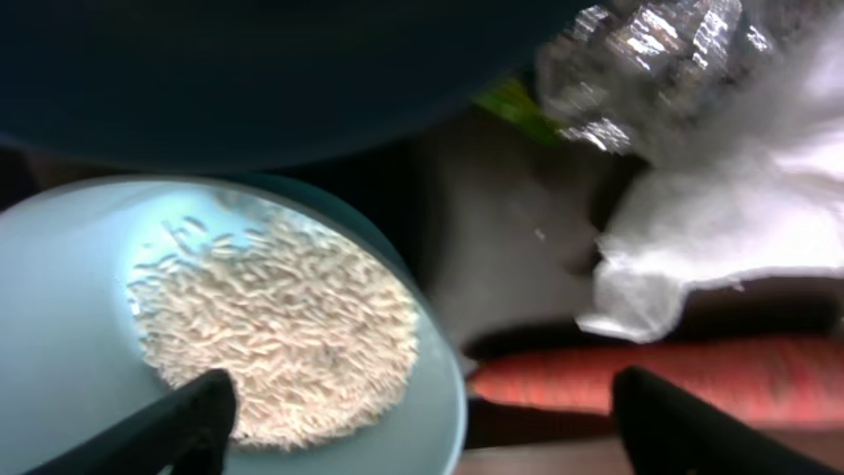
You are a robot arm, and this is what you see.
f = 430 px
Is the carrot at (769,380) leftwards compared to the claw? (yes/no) no
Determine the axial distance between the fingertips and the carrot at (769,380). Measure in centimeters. about 3.0 cm
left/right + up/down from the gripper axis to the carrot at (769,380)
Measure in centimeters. right 11.0 cm; down 2.7 cm
